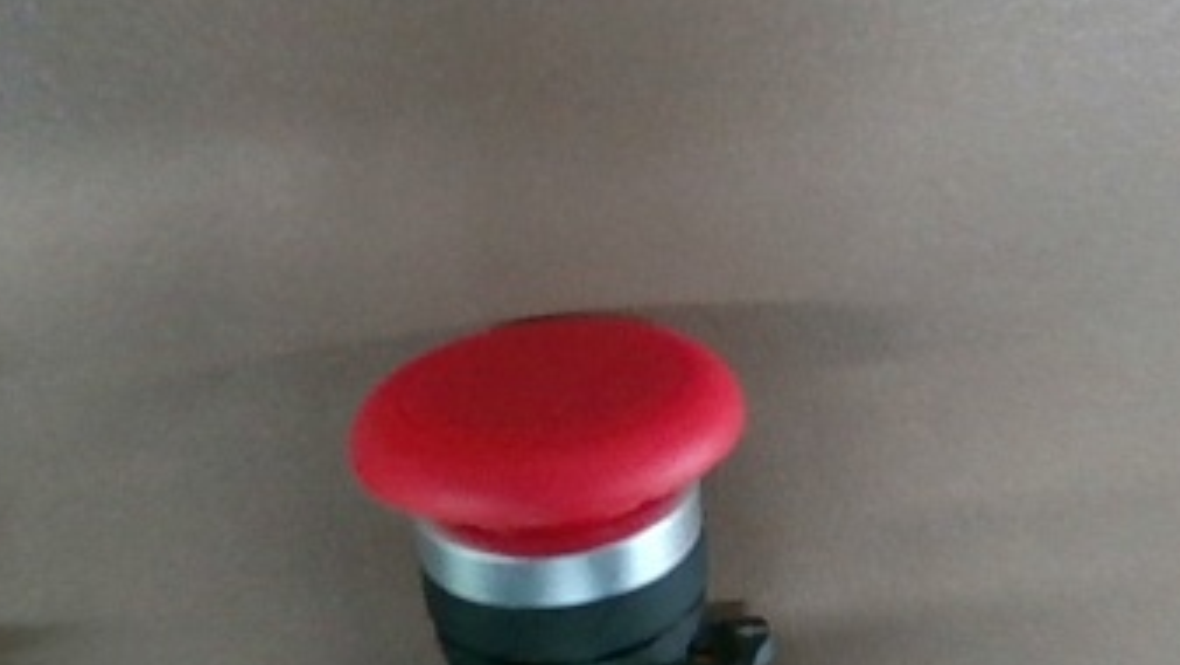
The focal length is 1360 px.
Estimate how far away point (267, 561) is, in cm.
15.9
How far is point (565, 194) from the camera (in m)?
0.148
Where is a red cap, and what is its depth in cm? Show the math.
Location: (537, 432)
Endpoints: (356, 469), (740, 405)
Size in pixels = √((740 - 356)² + (469 - 405)²) = 389 px
True size ≈ 3.9 cm
Distance = focal length · true size / size in pixels = 1360 · 3.9 / 389 = 13.6 cm
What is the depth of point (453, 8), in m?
0.142
